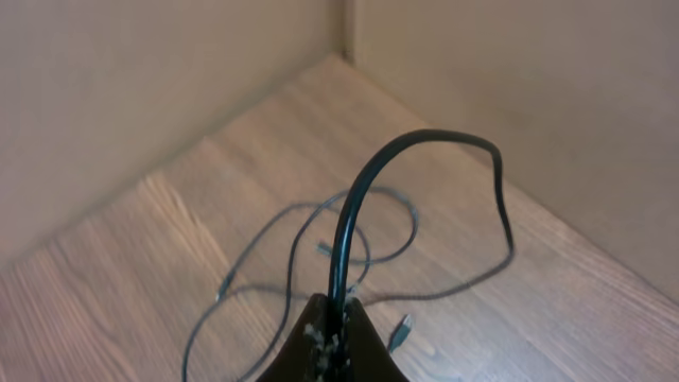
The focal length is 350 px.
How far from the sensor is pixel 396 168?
53.5cm

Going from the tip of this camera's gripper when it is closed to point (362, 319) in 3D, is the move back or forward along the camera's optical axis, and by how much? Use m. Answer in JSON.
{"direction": "back", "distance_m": 0.018}

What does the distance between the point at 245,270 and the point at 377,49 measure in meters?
0.40

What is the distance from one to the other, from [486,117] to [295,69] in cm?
34.1

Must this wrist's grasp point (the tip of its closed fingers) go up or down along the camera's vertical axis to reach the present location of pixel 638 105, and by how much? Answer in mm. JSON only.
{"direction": "up", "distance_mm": 114}

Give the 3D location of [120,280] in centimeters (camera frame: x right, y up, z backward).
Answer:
(-29.9, -12.0, -46.4)

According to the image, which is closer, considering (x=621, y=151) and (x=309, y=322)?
(x=309, y=322)

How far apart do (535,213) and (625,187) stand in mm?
126

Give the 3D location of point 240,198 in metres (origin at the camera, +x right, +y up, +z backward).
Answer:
(-0.150, -0.009, -0.518)

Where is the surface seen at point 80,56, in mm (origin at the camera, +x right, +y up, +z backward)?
(-283, 148, -370)

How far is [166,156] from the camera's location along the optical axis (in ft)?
1.80

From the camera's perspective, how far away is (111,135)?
45.8 cm

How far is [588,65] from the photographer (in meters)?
0.33

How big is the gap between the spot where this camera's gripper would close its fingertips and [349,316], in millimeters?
18

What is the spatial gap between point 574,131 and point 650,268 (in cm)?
19.9

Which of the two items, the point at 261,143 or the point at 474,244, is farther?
the point at 261,143

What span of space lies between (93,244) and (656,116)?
2.239 feet

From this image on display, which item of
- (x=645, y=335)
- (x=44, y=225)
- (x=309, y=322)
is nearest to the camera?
(x=309, y=322)

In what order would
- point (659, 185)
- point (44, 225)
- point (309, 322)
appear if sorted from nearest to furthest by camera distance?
1. point (309, 322)
2. point (659, 185)
3. point (44, 225)

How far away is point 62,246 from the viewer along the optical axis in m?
0.49

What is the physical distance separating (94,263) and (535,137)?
0.61 meters

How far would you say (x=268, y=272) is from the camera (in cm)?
46.3

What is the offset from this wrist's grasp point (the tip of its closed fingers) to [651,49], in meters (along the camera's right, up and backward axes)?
(0.259, 0.153, -0.188)

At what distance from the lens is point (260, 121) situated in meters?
0.59

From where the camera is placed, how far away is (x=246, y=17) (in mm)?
481

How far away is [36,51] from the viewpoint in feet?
1.12

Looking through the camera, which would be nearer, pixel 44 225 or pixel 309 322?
pixel 309 322
